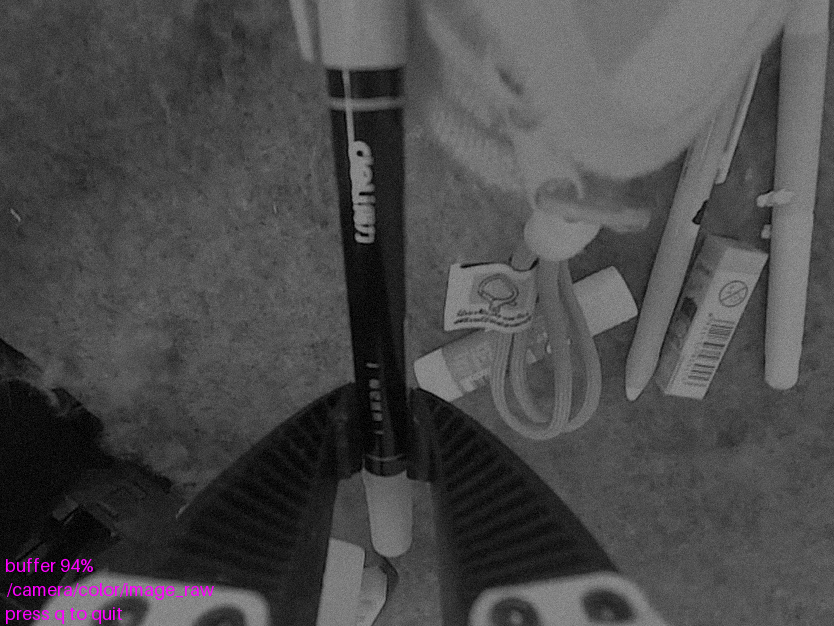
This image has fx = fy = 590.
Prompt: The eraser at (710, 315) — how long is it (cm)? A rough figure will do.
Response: 6

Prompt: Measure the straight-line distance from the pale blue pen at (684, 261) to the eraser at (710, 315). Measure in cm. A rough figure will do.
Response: 2

